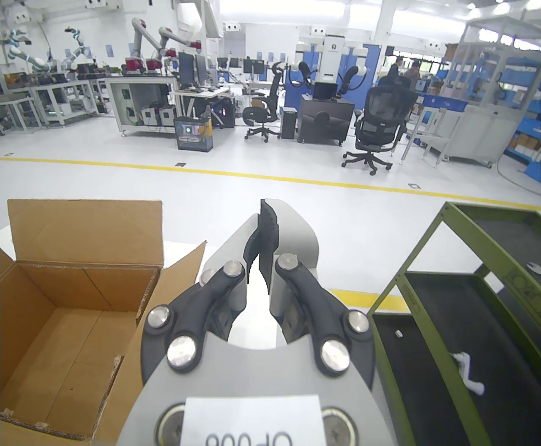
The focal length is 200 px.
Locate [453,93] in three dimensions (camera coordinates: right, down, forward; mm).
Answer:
(2784, -1805, 2716)

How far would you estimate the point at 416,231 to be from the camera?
5.606 feet

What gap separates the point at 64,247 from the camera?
14.06 inches

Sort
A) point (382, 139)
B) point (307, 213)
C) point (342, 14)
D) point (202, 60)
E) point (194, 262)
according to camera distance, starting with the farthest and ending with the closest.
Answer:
point (342, 14)
point (202, 60)
point (382, 139)
point (307, 213)
point (194, 262)

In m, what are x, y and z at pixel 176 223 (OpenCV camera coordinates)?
(-0.736, 0.066, 1.652)

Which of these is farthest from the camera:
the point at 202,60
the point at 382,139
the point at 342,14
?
the point at 342,14

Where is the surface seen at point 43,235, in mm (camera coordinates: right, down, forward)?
(-420, 37, 352)

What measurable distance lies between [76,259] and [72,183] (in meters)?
2.37

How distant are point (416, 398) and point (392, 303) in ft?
1.75

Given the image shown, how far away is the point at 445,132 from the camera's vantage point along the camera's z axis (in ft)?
9.24

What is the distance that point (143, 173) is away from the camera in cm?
226.7

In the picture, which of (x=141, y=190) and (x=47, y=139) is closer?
(x=141, y=190)

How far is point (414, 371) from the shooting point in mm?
763

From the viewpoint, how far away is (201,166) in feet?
8.21

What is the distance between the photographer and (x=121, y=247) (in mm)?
362

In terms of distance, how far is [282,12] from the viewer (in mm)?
4206

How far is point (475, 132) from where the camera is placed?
2.75 m

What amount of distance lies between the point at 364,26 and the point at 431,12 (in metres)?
1.58

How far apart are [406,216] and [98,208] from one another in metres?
2.24

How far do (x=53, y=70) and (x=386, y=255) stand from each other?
5.99 m

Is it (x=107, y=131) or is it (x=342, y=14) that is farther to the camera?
(x=342, y=14)

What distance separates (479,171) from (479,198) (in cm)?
108.4
